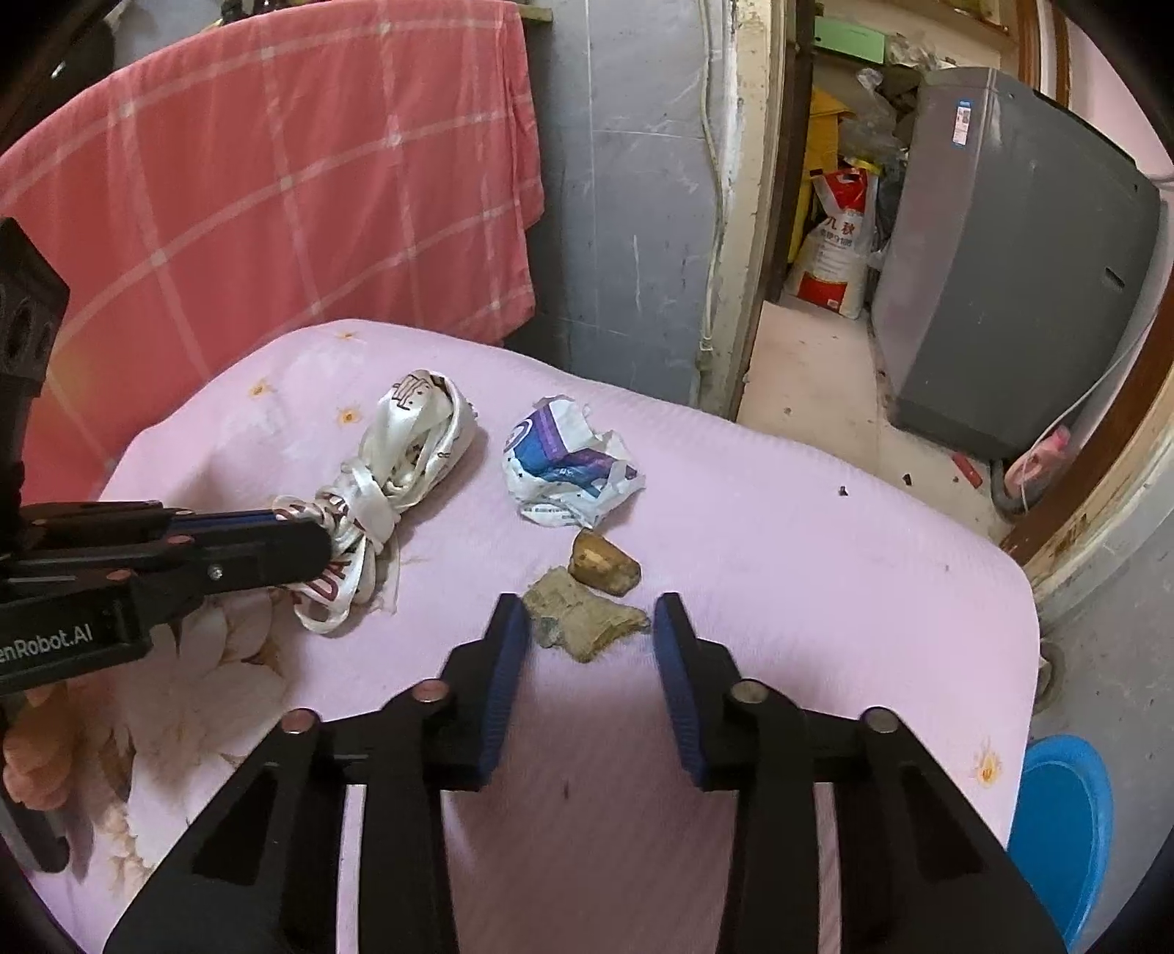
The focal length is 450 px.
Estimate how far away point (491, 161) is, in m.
0.35
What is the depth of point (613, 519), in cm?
14.0
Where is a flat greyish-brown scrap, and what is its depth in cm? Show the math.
Position in the image: (584, 624)
Opposite edges: (564, 652), (596, 592)
Size in pixels = sqrt((596 - 564)**2 + (652 - 592)**2) = 68 px
Real size ~ 1.8 cm
Depth = focal length * real size / size in pixels = 450 * 1.8 / 68 = 11.9 cm
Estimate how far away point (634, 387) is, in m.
0.69
